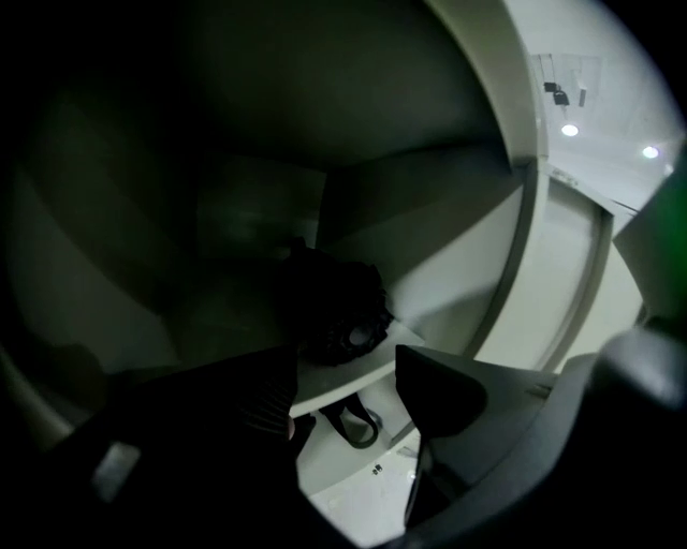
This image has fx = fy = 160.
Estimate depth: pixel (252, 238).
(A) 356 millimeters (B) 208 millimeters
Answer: A
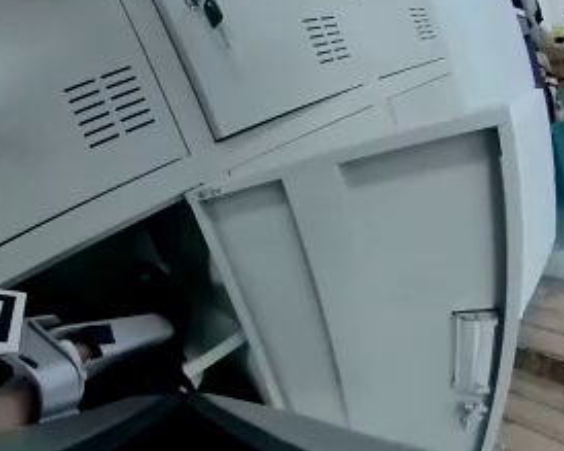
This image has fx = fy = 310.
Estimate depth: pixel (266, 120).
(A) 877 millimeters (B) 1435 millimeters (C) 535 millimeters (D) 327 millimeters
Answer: D
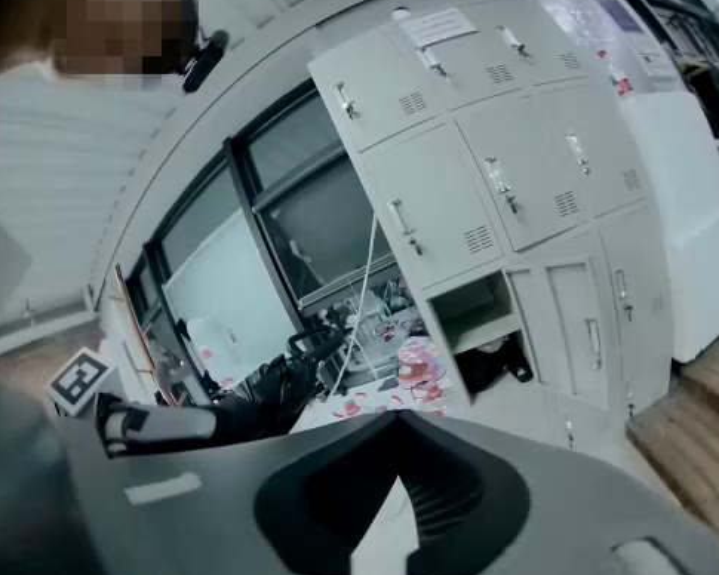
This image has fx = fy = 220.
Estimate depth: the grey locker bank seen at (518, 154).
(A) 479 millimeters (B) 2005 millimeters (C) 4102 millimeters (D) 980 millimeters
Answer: A
